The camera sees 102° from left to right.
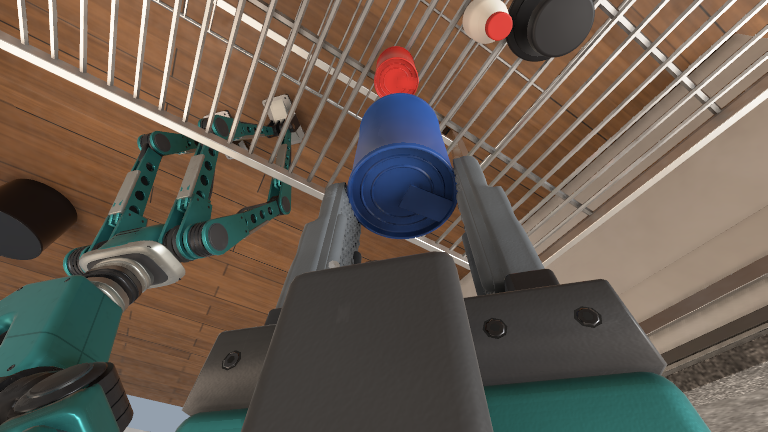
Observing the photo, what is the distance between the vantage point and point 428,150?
135 millimetres

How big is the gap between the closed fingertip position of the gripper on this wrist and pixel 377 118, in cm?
4.7

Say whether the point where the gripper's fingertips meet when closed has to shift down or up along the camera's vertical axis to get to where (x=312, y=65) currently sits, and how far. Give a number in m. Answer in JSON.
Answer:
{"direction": "up", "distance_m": 0.199}

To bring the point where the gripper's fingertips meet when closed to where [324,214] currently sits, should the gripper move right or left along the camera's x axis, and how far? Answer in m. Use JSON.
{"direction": "left", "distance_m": 0.035}

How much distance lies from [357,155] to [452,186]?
0.161 ft

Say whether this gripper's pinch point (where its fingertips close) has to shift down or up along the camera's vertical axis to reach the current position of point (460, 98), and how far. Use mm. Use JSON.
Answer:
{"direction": "up", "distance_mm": 162}

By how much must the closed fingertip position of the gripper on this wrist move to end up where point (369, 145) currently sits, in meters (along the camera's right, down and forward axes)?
(-0.017, -0.022, -0.009)

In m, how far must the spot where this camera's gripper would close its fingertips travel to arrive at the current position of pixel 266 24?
0.385

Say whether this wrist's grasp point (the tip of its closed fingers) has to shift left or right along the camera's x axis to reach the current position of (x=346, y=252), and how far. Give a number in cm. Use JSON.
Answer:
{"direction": "left", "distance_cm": 2.6}

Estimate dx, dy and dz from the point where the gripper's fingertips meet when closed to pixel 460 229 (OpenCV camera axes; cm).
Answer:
(40.6, 8.4, 154.6)

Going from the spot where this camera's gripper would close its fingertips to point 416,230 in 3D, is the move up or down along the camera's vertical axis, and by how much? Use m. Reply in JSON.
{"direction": "down", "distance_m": 0.019}

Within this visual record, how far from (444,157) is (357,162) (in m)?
0.040

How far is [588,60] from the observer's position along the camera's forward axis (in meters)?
1.194

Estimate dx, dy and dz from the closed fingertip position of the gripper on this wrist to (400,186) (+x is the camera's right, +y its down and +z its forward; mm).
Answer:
(-2, -3, -7)

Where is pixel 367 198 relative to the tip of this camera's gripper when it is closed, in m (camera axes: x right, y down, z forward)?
(-0.018, 0.002, -0.002)

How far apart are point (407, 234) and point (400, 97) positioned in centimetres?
8.5

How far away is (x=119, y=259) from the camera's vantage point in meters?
0.658

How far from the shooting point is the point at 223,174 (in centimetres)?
152.5

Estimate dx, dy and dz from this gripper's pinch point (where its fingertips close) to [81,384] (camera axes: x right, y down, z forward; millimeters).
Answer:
(-355, 203, 200)

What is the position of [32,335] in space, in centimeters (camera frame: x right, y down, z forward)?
(-49.6, 16.9, 44.2)
